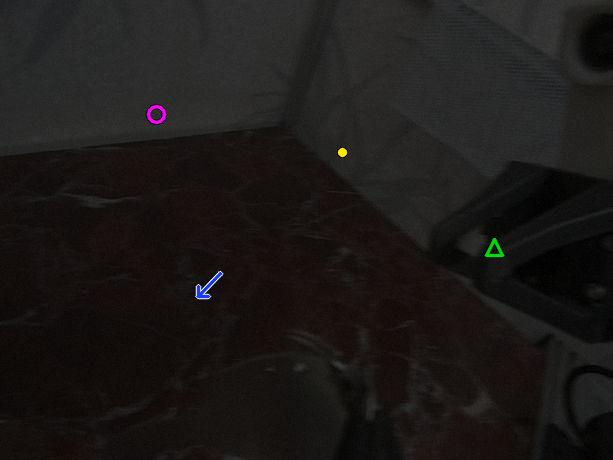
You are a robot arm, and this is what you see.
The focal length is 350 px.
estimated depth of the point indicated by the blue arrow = 0.443 meters
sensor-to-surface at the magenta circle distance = 0.656 meters
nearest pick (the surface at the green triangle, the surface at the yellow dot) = the surface at the green triangle
